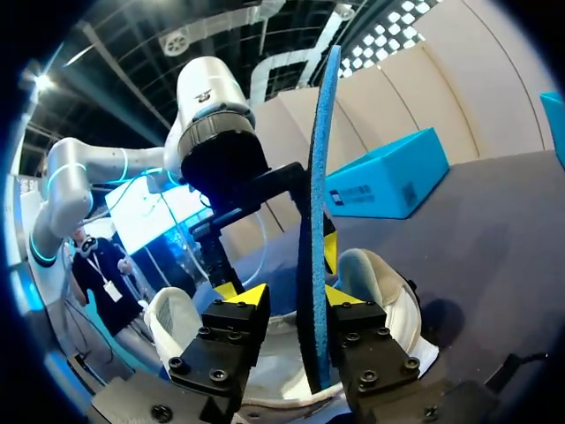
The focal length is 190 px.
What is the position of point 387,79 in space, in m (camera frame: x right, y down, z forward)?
(1.199, -1.772, 1.685)

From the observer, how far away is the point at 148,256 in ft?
4.61

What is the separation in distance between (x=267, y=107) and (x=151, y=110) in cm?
440.7

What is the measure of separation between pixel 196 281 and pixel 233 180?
2103mm

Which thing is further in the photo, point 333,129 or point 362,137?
point 362,137

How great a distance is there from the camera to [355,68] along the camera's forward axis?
12.269ft

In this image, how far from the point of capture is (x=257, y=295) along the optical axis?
98 millimetres

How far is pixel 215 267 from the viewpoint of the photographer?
16.1 cm

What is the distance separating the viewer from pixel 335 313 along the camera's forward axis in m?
0.08

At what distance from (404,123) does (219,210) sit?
8.263 feet

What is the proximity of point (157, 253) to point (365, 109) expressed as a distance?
2.89 metres

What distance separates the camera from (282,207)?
73.88 inches

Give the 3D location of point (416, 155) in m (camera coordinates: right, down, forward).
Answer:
(0.290, -0.149, 0.359)

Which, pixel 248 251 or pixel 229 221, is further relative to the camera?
pixel 248 251

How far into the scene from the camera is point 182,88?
7.40 inches

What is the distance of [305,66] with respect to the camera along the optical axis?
4430 mm

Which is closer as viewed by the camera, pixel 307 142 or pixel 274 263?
pixel 274 263

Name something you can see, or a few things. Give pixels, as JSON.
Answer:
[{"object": "thin black foam insole", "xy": [315, 177]}]
